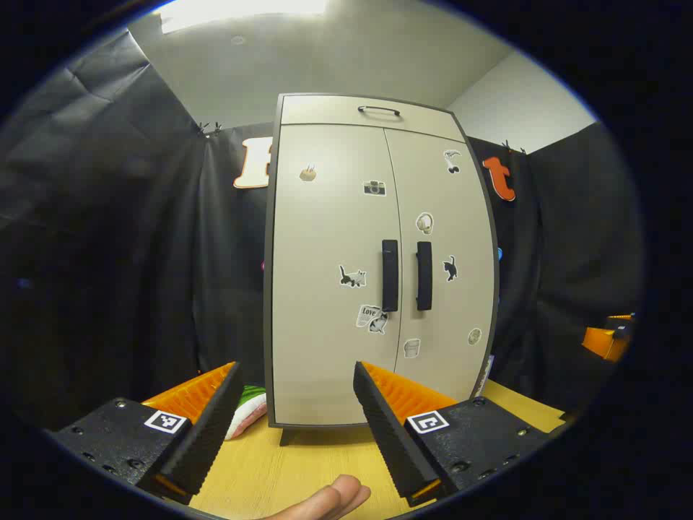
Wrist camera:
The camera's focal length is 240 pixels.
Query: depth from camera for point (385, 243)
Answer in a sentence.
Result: The camera is 40.7 cm from point (385, 243).
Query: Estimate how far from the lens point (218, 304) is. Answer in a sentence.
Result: Its depth is about 77.5 cm.
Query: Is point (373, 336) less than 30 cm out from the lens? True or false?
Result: False
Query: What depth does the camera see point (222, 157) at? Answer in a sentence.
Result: It's roughly 82.5 cm from the lens.
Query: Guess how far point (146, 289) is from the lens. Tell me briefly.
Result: Approximately 48.9 cm.
